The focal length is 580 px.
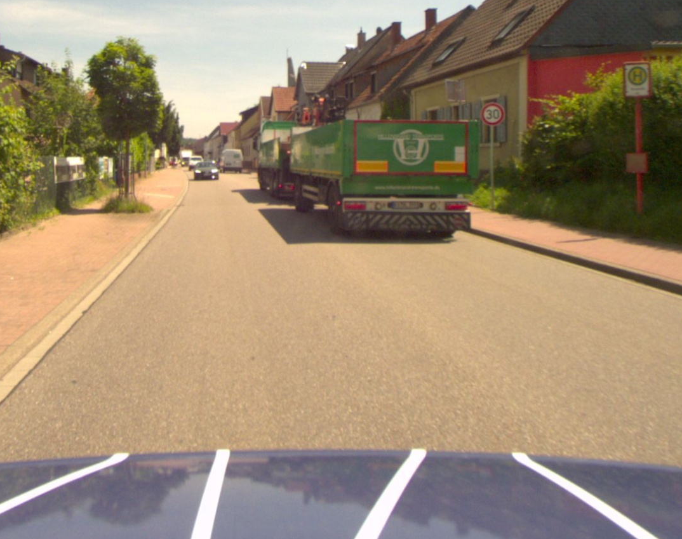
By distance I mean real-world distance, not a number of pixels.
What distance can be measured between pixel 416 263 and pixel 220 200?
14114 mm

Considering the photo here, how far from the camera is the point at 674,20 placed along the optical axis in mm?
19557

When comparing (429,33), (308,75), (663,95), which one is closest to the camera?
(663,95)

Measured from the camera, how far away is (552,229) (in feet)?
43.0

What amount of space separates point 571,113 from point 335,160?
664 centimetres

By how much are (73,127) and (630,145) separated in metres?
15.6

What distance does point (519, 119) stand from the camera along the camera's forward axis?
64.8 feet

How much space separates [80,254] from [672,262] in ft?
29.9

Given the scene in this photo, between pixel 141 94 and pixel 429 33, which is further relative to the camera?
pixel 429 33

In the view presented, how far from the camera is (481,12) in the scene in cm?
2692

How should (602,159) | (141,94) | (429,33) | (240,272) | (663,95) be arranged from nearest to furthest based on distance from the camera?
(240,272), (663,95), (602,159), (141,94), (429,33)

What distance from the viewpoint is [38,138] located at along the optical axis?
17211 mm

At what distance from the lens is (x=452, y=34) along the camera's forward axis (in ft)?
100

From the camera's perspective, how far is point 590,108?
1414 cm

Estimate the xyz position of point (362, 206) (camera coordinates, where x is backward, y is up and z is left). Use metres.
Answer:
(-10.41, 1.14, -0.26)

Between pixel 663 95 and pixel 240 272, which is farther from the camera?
pixel 663 95

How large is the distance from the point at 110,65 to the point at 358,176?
9.77 meters

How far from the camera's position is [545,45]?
742 inches

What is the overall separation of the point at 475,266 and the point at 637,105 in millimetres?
4303

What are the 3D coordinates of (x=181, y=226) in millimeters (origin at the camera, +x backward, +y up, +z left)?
(-14043, 1030, 4067)

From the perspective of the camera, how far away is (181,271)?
8513 mm

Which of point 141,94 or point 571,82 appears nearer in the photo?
point 141,94

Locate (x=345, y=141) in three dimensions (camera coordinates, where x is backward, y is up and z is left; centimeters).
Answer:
(-1025, 228, 1)
